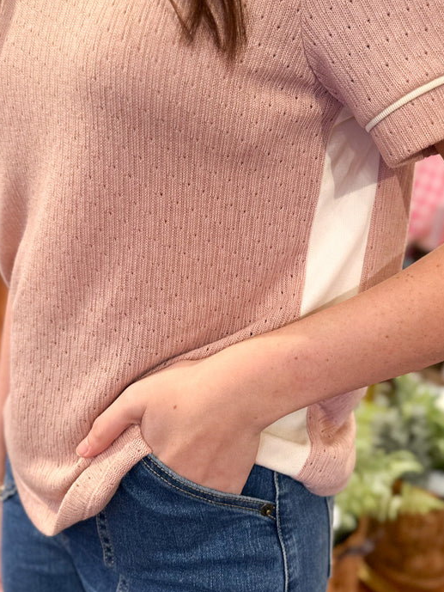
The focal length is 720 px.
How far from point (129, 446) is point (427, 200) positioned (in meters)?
2.04

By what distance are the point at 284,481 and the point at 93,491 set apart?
0.50 feet

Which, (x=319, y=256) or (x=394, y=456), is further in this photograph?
(x=394, y=456)

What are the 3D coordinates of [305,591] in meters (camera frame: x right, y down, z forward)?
(0.07, 0.24, 0.61)

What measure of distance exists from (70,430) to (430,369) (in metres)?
2.22

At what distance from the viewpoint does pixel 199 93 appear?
50cm

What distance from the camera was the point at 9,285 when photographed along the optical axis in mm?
718

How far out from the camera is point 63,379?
619 mm

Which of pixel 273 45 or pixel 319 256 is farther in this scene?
pixel 319 256

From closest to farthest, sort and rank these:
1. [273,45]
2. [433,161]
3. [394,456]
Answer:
[273,45] < [394,456] < [433,161]

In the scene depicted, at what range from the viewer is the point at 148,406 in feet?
1.82

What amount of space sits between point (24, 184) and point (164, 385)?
0.73ft

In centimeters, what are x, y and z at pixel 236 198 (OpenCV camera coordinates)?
(1, -7, 54)

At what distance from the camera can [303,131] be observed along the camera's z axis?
526mm

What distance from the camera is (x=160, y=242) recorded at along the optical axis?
556 mm

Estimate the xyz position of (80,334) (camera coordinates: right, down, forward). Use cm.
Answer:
(-12, 3, 60)

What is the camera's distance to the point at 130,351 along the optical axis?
0.58m

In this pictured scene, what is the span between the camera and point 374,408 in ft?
6.22

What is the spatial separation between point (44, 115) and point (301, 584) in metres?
0.43

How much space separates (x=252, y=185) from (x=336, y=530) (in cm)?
133

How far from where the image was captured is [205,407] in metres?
0.53

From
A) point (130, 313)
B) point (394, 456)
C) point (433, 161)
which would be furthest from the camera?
point (433, 161)

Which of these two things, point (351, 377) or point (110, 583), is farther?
point (110, 583)
